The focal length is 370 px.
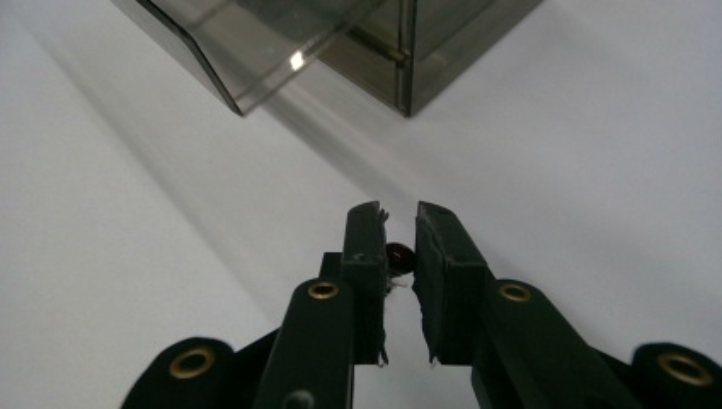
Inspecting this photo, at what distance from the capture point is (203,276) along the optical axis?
0.163 m

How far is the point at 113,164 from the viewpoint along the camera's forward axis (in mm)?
197

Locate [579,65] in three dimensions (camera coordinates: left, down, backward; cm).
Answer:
(-12.0, -7.6, -20.1)

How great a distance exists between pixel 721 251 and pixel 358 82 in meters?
0.179

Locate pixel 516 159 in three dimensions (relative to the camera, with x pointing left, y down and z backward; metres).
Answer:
(-0.075, -0.022, -0.177)

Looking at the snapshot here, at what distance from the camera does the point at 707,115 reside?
0.179 m

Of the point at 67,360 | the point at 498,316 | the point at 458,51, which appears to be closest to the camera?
the point at 498,316

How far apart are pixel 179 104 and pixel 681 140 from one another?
10.27 inches

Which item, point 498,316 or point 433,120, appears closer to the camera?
point 498,316

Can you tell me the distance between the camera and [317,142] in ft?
0.628

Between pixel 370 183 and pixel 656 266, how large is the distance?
0.408 ft

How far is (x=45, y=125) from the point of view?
21.5 centimetres

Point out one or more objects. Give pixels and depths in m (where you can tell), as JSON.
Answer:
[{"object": "smoky clear compartment box", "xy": [401, 60]}, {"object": "white table", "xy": [128, 256], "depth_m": 0.171}]

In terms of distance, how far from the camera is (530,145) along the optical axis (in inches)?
7.10

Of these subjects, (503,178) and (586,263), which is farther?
(503,178)

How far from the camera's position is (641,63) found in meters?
0.197

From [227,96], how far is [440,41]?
0.102m

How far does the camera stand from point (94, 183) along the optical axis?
0.192 metres
